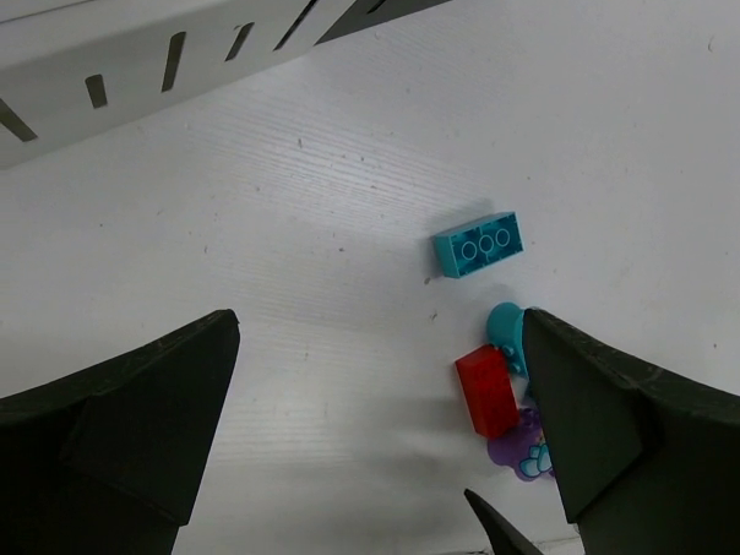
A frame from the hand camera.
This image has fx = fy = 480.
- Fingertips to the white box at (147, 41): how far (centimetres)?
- About 12.3 centimetres.
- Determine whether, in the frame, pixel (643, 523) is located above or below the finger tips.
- Below.
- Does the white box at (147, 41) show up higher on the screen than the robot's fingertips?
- Yes.
